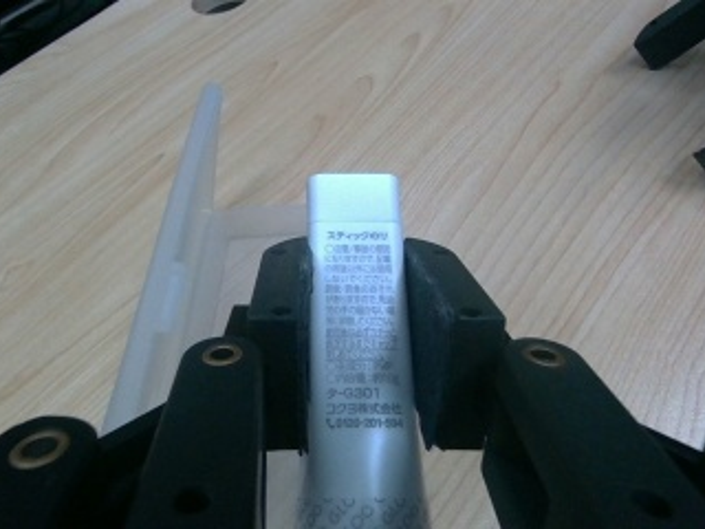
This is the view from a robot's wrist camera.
Q: Is it pixel (64, 333) or the glue stick @ (355, 331) that's closer to the camera?
A: glue stick @ (355, 331)
Q: At what distance from the camera does pixel (556, 25) appear? Measure in cm. Roughly is fine.
A: 30
Q: Taking pixel (430, 373) as the reference, how far behind it is pixel (305, 71) in depth? Measure in cm. Roughly is fine.
A: 21
Q: Does pixel (684, 234) appear closer to the camera than pixel (155, 192) in this picture?
A: yes
Q: what is distance between the glue stick @ (355, 331) and pixel (285, 351)
Measure in cm. Roughly is fine.
A: 2
Q: What is the direct line distance between pixel (155, 192) and pixel (64, 333)? Measure in cm. Roughly is fine.
A: 9
